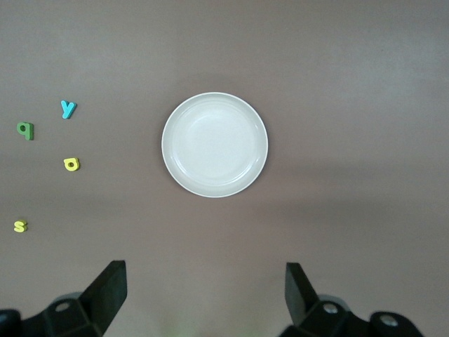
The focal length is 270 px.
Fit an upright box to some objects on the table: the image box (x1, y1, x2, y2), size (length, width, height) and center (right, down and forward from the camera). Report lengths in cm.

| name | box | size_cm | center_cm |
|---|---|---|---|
| white plate | [161, 93, 268, 197] | [19.3, 19.3, 1.8] | [-1.8, -4.2, 52.2] |

